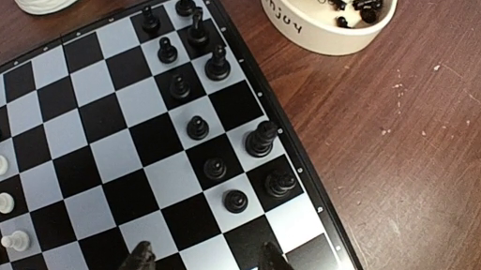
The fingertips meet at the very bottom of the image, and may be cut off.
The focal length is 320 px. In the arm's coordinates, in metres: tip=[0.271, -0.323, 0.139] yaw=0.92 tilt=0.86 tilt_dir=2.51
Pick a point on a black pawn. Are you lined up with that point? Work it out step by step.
Black pawn: pixel (258, 141)
Spot straight below the gripper: (210, 244)
Error right in the image ≈ 0.032 m
Error up in the image ≈ 0.068 m
Image right, in the arm's axes = (cos(yaw), sin(yaw)) = (cos(0.92), sin(0.92)) = (0.606, 0.796)
Image up, in the arm's axes = (-sin(yaw), cos(yaw)) = (-0.796, 0.606)
Move = error right × image right + error up × image up = 0.032 × (0.606, 0.796) + 0.068 × (-0.796, 0.606) = (-0.035, 0.067) m
New position = tip + move = (0.271, -0.323) + (-0.035, 0.067) = (0.236, -0.256) m
Distance to move = √((-0.035)² + 0.067²) = 0.076 m
Lined up (within 0.02 m)? 0.076 ≥ 0.02, so no
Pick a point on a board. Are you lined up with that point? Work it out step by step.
Board: pixel (104, 177)
Spot straight below the gripper: (210, 244)
Error right in the image ≈ -0.075 m
Error up in the image ≈ 0.044 m
Image right, in the arm's axes = (cos(yaw), sin(yaw)) = (cos(0.92), sin(0.92)) = (0.606, 0.796)
Image up, in the arm's axes = (-sin(yaw), cos(yaw)) = (-0.796, 0.606)
Move = error right × image right + error up × image up = -0.075 × (0.606, 0.796) + 0.044 × (-0.796, 0.606) = (-0.080, -0.033) m
New position = tip + move = (0.271, -0.323) + (-0.080, -0.033) = (0.191, -0.356) m
Distance to move = √((-0.080)² + (-0.033)²) = 0.087 m
Lined up (within 0.02 m)? 0.087 ≥ 0.02, so no
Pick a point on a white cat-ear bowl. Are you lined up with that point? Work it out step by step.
White cat-ear bowl: pixel (304, 16)
Spot straight below the gripper: (210, 244)
Error right in the image ≈ 0.074 m
Error up in the image ≈ 0.164 m
Image right, in the arm's axes = (cos(yaw), sin(yaw)) = (cos(0.92), sin(0.92)) = (0.606, 0.796)
Image up, in the arm's axes = (-sin(yaw), cos(yaw)) = (-0.796, 0.606)
Move = error right × image right + error up × image up = 0.074 × (0.606, 0.796) + 0.164 × (-0.796, 0.606) = (-0.086, 0.158) m
New position = tip + move = (0.271, -0.323) + (-0.086, 0.158) = (0.185, -0.165) m
Distance to move = √((-0.086)² + 0.158²) = 0.180 m
Lined up (within 0.02 m)? 0.180 ≥ 0.02, so no
